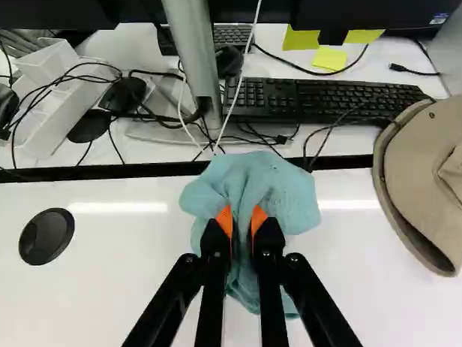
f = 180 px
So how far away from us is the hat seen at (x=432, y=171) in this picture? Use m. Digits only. 0.282
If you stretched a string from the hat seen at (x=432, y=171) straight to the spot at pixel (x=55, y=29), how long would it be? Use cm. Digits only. 66.8
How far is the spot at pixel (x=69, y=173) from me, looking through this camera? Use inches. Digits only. 13.4
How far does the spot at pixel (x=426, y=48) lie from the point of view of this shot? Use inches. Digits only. 17.9
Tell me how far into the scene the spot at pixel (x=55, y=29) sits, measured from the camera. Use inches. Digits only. 11.7
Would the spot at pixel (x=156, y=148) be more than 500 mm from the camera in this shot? No.
